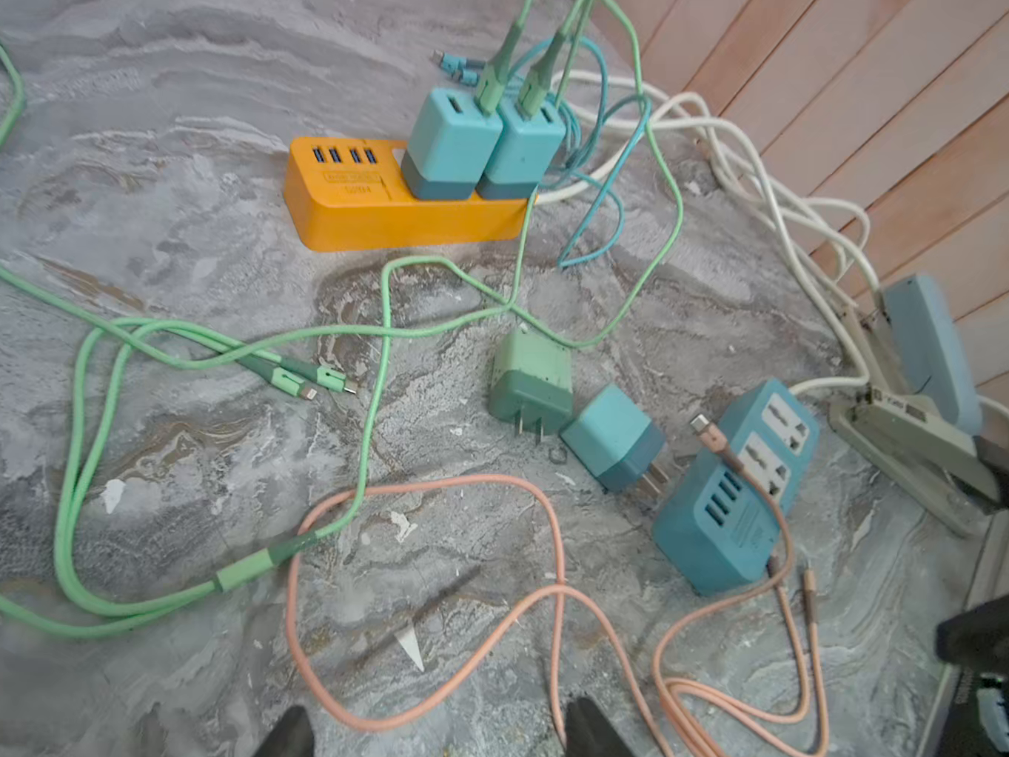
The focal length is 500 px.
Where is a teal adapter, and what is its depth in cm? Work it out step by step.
Position in the image: (455, 134)
Opposite edges: (412, 131), (485, 165)
Span in the image = sqrt((485 - 412)^2 + (165 - 131)^2) = 81 px
Real span: about 4.2 cm
Distance from the camera = focal length * real span / span in the image = 500 * 4.2 / 81 = 25.9 cm
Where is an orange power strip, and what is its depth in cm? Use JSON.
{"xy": [352, 204], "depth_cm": 26.2}
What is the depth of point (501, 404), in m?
0.266
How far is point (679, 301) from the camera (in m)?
0.393
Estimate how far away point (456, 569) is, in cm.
23.1
